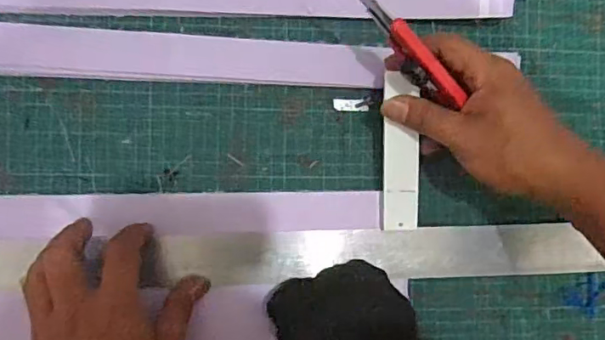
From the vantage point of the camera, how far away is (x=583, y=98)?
0.427 metres

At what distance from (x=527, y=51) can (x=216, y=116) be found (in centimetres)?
24.9

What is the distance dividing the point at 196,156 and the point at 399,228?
0.160 m

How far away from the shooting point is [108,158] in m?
0.393

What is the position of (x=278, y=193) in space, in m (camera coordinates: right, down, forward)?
(-0.018, 0.018, 0.406)

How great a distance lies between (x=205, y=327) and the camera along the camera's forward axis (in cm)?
37.6

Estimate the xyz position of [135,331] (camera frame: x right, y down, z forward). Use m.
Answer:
(-0.102, 0.098, 0.327)

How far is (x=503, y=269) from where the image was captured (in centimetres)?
41.5

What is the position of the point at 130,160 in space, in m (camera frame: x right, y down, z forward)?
(-0.127, -0.007, 0.395)

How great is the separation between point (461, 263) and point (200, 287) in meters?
0.197

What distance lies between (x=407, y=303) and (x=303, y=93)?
0.177 meters

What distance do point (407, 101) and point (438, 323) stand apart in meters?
0.173

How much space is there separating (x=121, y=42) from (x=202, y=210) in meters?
0.149

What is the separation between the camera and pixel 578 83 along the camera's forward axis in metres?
0.427

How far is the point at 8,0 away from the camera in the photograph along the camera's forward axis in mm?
371

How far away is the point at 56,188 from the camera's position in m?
0.385

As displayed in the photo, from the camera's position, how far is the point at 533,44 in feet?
1.390

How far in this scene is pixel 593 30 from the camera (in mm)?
428
